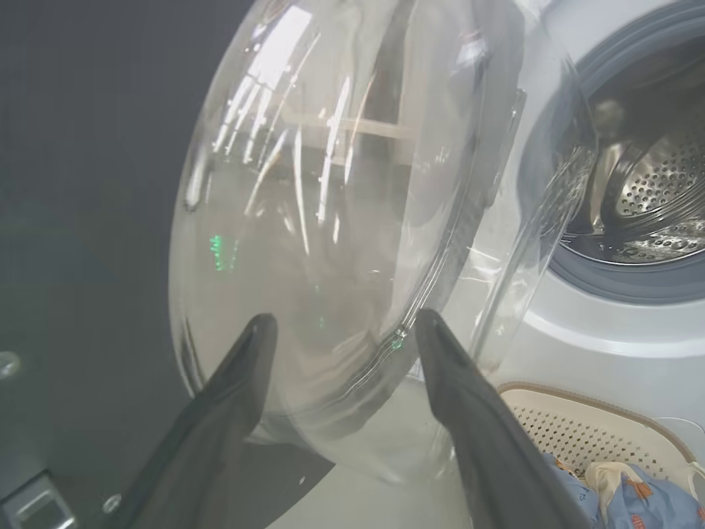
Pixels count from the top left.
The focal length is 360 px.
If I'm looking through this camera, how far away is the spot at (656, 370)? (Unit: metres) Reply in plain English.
It's roughly 0.488 meters from the lens.
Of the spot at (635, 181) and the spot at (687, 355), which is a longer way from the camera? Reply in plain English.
The spot at (635, 181), I'd say.
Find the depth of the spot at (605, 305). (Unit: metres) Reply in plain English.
The camera is 0.487 meters from the spot at (605, 305).
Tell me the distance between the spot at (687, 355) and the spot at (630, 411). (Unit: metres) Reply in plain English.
My estimate is 0.130 meters.
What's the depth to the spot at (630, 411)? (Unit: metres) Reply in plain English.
Close to 0.535 meters.
